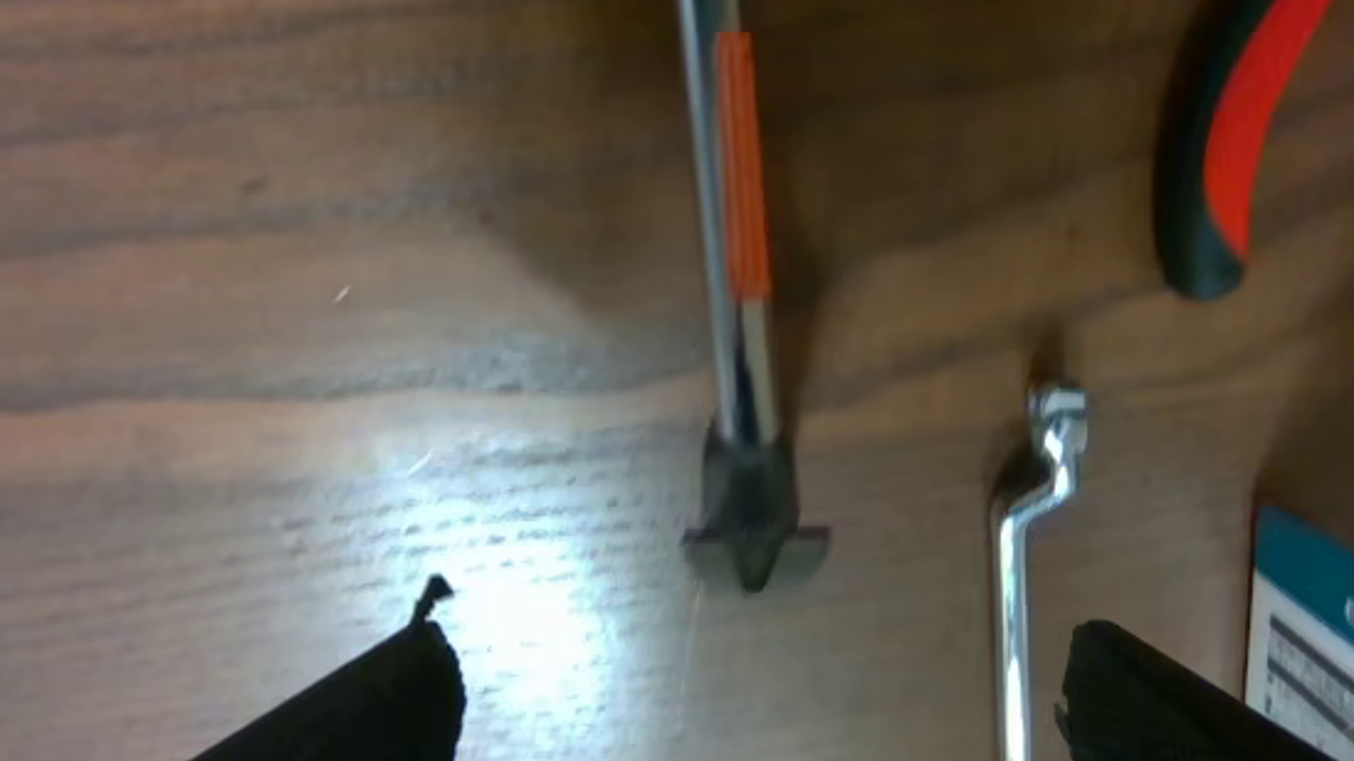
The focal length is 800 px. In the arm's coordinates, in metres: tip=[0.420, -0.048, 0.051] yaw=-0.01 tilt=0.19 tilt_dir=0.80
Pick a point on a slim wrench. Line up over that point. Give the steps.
Slim wrench: pixel (1056, 406)
Where the gripper would land: (716, 490)
Offset right in the image ≈ 0.060 m
Offset up in the image ≈ 0.018 m
Image right, in the arm's axes = (cos(yaw), sin(yaw)) = (cos(-0.01), sin(-0.01)) = (1.000, -0.010)
Image up, in the arm's axes = (-sin(yaw), cos(yaw)) = (0.010, 1.000)
Move = offset right × image right + offset up × image up = 0.060 × (1.000, -0.010) + 0.018 × (0.010, 1.000) = (0.060, 0.017) m
Goal = tip + move = (0.420, -0.048) + (0.060, 0.017) = (0.480, -0.031) m
Length of the move = √(0.060² + 0.017²) = 0.062 m
Lined up before moving (within 0.02 m)? 0.062 ≥ 0.02, so no
